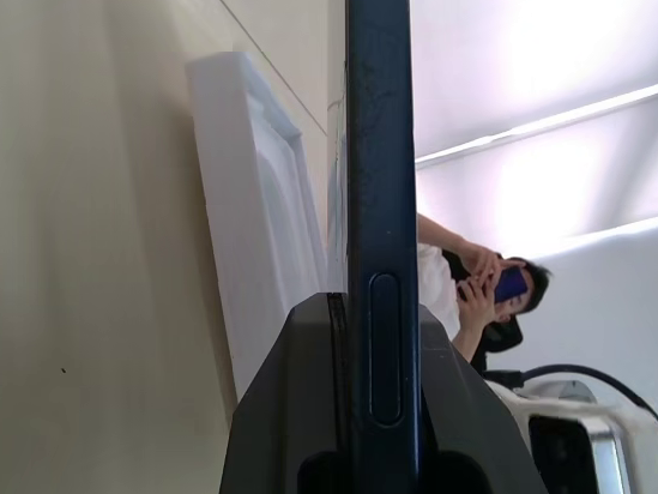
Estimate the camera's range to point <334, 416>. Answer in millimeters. Point <334, 416> sits about 63 millimeters away.
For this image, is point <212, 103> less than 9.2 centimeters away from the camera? no
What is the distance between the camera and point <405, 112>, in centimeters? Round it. Roughly 7 centimeters from the viewpoint.
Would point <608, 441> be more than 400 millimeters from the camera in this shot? no
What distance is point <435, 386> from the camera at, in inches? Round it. 3 inches from the camera.
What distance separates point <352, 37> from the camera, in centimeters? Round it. Approximately 7 centimeters.
